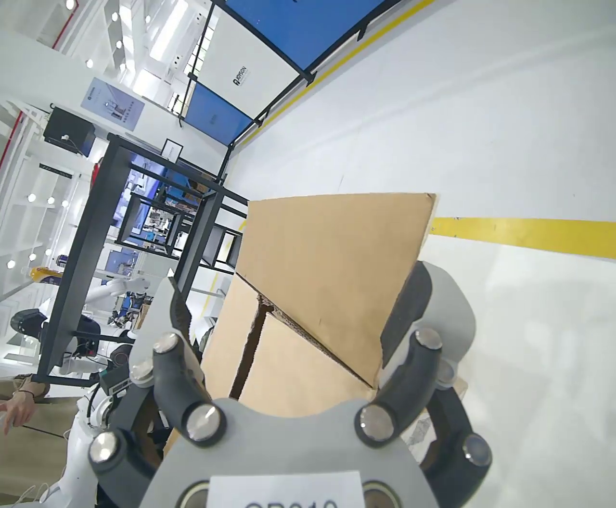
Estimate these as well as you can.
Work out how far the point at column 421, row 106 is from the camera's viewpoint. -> About 118.2 cm
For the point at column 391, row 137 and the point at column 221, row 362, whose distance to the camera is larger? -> The point at column 391, row 137
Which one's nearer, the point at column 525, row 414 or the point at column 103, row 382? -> The point at column 525, row 414
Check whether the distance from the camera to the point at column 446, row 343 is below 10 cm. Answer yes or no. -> Yes
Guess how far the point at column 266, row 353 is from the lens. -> About 22.8 cm
